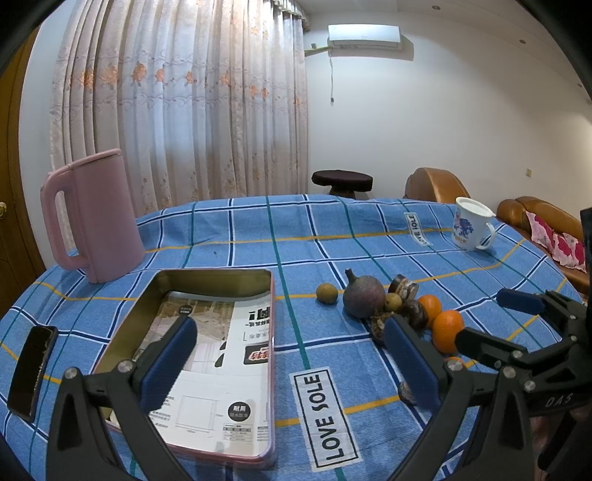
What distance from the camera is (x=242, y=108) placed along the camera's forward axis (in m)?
1.316

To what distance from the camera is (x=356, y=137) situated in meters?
2.233

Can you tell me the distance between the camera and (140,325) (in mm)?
201

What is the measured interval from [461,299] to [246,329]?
0.297 meters

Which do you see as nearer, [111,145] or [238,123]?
[111,145]

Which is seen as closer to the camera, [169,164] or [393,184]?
[169,164]

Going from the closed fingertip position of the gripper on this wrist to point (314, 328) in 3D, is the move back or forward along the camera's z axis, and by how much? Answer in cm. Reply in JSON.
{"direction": "forward", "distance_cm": 10.6}

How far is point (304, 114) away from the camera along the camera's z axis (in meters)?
2.157

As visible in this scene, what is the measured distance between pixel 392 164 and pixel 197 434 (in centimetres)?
268.4

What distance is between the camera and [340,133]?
226.8 centimetres

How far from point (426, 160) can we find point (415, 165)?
0.157 meters

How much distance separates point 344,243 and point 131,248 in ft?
1.286

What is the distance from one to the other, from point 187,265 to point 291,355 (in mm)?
236

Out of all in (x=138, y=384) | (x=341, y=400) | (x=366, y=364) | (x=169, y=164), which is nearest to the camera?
(x=138, y=384)

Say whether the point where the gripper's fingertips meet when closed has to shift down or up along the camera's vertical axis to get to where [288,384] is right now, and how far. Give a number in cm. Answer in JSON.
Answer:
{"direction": "down", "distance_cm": 8.1}

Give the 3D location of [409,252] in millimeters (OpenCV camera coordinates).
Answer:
(222, -1, 381)

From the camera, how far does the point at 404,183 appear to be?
224.8cm

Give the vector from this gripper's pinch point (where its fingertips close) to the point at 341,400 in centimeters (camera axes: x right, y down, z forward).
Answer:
(4.4, 8.9, 2.8)

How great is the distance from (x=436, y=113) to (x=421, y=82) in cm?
39.0

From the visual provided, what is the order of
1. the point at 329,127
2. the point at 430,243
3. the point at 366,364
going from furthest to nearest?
the point at 329,127, the point at 430,243, the point at 366,364

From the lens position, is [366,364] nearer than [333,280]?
Yes

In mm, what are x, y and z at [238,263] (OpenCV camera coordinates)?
(-82, 16, 355)

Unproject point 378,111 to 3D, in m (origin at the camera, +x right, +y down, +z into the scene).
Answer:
(0.979, -1.554, 1.994)

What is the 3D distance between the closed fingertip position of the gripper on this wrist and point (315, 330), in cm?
11.7

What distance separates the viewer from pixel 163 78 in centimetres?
75.5

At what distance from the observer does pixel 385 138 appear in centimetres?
211.5

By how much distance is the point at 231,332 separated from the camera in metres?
0.228
